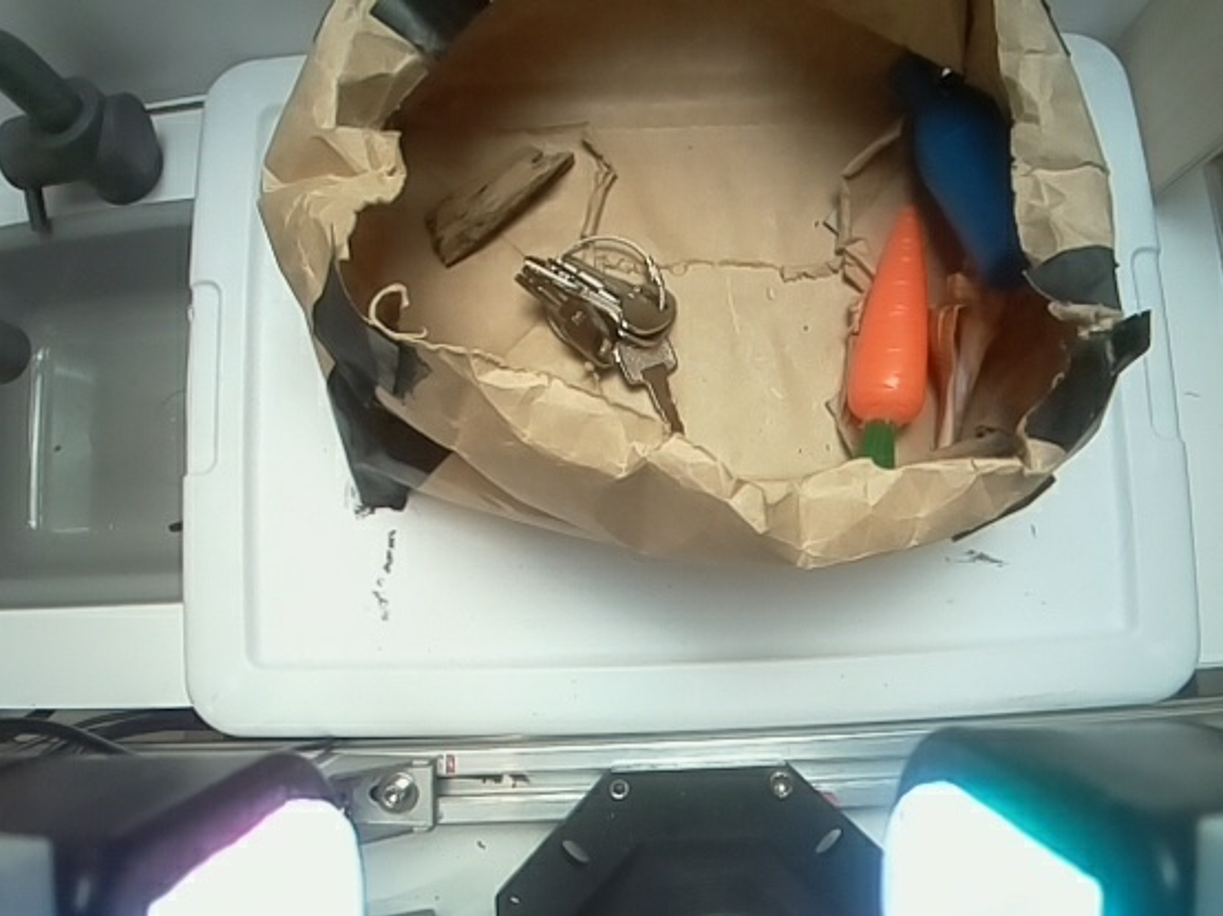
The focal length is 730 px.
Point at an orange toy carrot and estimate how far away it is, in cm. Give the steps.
Pixel: (895, 334)
Endpoints: (858, 333), (928, 338)
Size in pixels = sqrt((928 - 858)**2 + (338 - 333)**2) = 70 px
Physical size ~ 2.6 cm
Depth = focal length * physical size / size in pixels = 730 * 2.6 / 70 = 27.1 cm
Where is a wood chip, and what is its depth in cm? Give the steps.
Pixel: (500, 204)
Endpoints: (432, 247), (557, 148)
Size in pixels = sqrt((557 - 432)**2 + (247 - 148)**2) = 159 px
Physical size ~ 6.8 cm
Depth = focal length * physical size / size in pixels = 730 * 6.8 / 159 = 31.2 cm
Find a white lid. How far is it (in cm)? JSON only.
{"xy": [705, 641], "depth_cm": 28.7}
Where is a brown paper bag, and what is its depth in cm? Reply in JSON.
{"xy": [592, 455], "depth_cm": 18.7}
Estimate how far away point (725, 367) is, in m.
0.299
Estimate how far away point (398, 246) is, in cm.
30.5
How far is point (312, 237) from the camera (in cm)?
19.5
